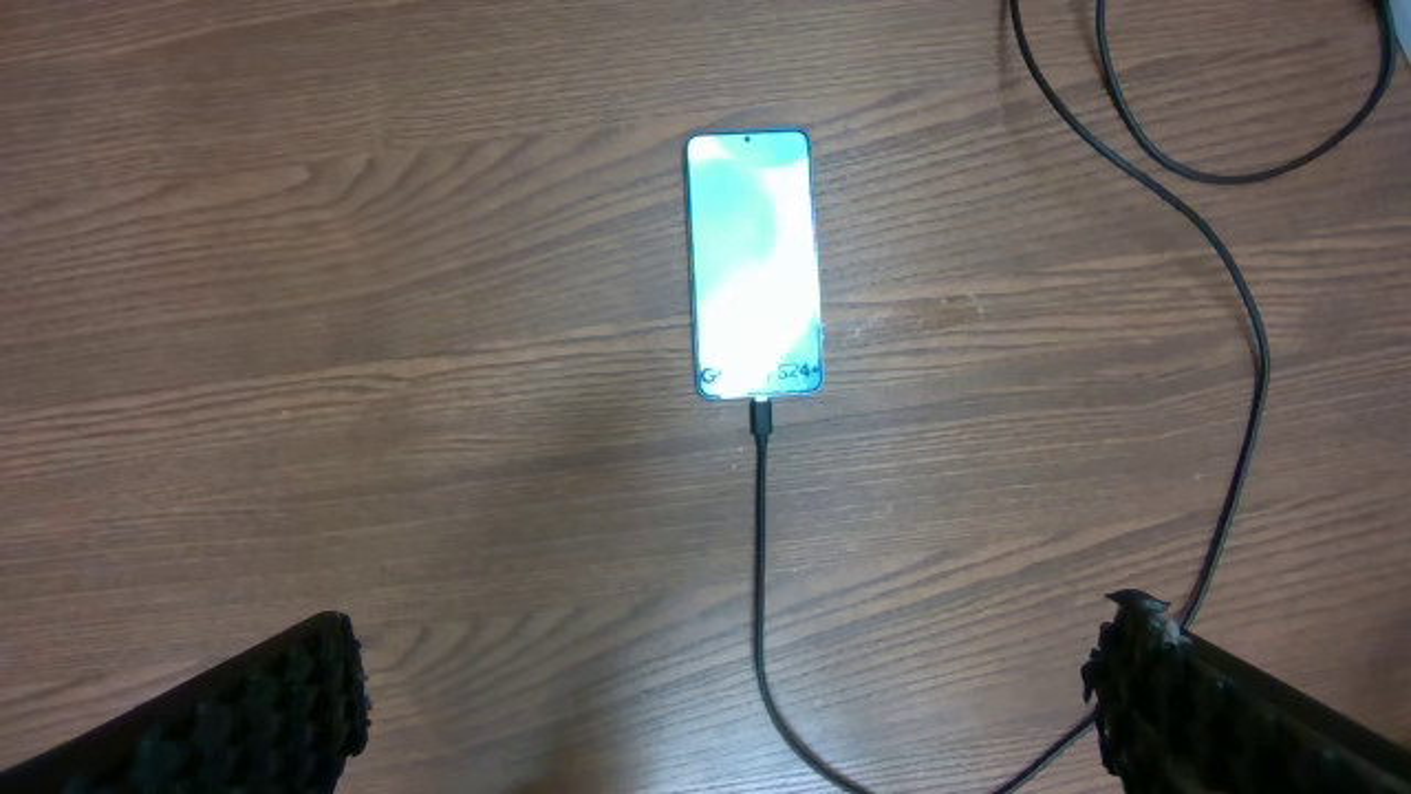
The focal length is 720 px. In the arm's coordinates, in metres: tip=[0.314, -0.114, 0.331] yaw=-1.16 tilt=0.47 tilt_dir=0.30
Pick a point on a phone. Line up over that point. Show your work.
Phone: at (752, 263)
Where the gripper would land: (672, 461)
Offset right in the picture ≈ 0.046 m
Offset up in the picture ≈ 0.118 m
Picture right, in the arm's axes = (cos(yaw), sin(yaw)) = (cos(-1.16), sin(-1.16)) = (0.399, -0.917)
Picture up, in the arm's axes = (-sin(yaw), cos(yaw)) = (0.917, 0.399)
Move = offset right × picture right + offset up × picture up = 0.046 × (0.399, -0.917) + 0.118 × (0.917, 0.399) = (0.127, 0.005) m
New position = tip + move = (0.314, -0.114) + (0.127, 0.005) = (0.441, -0.109) m
Length of the move = √(0.127² + 0.005²) = 0.127 m
Lined up before moving (within 0.02 m)? 0.127 ≥ 0.02, so no
